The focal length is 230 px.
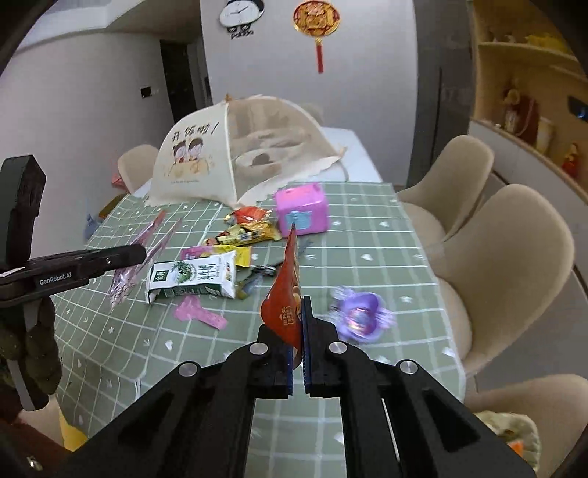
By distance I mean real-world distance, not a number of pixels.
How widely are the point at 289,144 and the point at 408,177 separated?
1707mm

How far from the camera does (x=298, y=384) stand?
235 mm

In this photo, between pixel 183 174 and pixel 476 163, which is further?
pixel 476 163

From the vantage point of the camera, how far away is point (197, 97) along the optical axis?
3.244 meters

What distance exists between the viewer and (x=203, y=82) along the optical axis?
10.103 feet

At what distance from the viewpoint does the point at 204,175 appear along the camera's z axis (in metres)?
0.545

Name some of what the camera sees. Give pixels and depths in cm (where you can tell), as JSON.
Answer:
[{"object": "purple toy", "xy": [358, 313], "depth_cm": 27.1}, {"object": "green-and-white carton", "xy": [193, 278], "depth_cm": 33.3}, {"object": "small pink wrapper", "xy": [200, 313], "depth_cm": 31.8}, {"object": "cream mesh food cover", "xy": [235, 154]}, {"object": "pink toy box", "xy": [301, 211], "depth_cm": 39.2}, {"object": "red pouch", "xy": [287, 298], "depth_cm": 8.5}]

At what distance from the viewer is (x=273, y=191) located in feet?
1.889

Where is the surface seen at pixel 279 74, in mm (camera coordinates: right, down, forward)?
(-127, -1445, 1504)

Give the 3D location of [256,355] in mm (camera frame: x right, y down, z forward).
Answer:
(-14, 39, 74)

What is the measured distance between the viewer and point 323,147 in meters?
0.683

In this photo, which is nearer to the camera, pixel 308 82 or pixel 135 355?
pixel 135 355

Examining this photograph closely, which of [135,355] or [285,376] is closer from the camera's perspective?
[285,376]

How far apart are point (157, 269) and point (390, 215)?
18.82 inches

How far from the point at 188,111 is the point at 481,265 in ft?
14.036

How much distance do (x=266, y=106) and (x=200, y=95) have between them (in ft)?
12.538

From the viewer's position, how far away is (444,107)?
1054mm

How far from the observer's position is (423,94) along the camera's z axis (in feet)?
4.215
